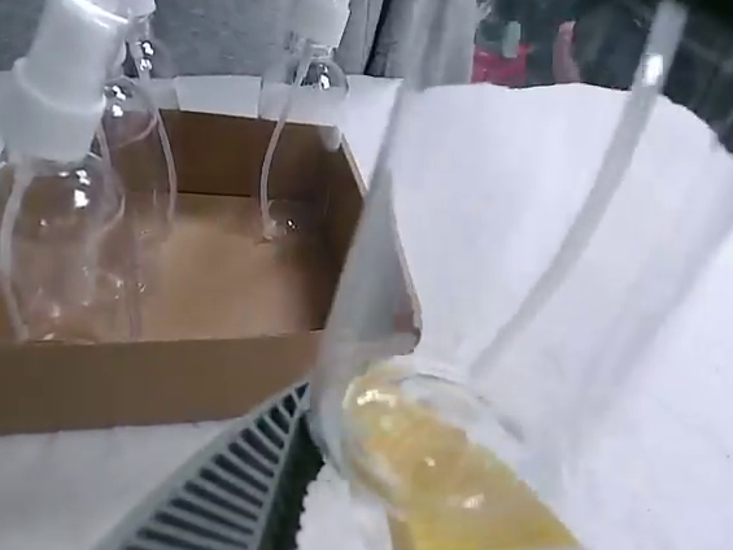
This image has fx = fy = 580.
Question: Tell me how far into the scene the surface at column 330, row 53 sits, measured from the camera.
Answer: ~26.4 centimeters

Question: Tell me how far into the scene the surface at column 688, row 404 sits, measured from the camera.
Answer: ~29.5 centimeters

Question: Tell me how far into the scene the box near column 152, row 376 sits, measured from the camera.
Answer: ~20.6 centimeters

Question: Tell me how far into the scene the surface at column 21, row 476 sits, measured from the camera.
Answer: ~19.8 centimeters

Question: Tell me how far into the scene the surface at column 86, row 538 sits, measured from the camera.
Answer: ~18.7 centimeters

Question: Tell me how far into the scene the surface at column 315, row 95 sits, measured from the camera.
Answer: ~27.5 centimeters

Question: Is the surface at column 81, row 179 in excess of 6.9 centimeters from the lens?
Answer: yep

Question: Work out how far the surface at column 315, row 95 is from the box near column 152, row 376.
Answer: ~14.7 centimeters

